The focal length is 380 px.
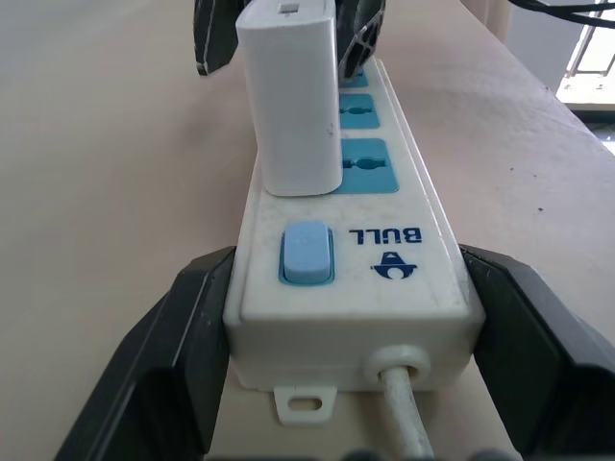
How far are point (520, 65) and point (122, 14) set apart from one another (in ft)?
1.287

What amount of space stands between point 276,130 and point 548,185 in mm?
138

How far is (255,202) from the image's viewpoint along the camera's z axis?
0.108m

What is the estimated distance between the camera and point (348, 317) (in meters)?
0.078

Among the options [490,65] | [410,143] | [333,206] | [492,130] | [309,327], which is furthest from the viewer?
[490,65]

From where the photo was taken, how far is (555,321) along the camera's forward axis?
2.49 inches

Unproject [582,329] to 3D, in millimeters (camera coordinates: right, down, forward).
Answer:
(45, 16, 62)

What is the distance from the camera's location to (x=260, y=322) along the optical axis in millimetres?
78

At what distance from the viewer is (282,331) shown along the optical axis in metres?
0.079

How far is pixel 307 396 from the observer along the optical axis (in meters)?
0.093

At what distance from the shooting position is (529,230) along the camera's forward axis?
0.148 meters

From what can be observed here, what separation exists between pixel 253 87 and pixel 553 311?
0.252 feet

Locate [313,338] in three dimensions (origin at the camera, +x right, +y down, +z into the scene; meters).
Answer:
(0.001, 0.023, 0.080)

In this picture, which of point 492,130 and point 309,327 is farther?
point 492,130

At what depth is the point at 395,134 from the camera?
134 mm

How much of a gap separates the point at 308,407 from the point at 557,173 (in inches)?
6.25

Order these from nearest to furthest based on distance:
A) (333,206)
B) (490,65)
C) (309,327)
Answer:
(309,327), (333,206), (490,65)

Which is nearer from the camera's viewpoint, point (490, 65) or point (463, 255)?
point (463, 255)

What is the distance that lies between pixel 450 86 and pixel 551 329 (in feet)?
0.734

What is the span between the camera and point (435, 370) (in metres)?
0.088

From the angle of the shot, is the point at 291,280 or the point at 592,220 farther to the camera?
the point at 592,220

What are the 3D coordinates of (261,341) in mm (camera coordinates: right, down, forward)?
(-10, 23, 81)

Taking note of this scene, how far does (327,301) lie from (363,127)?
7.9cm
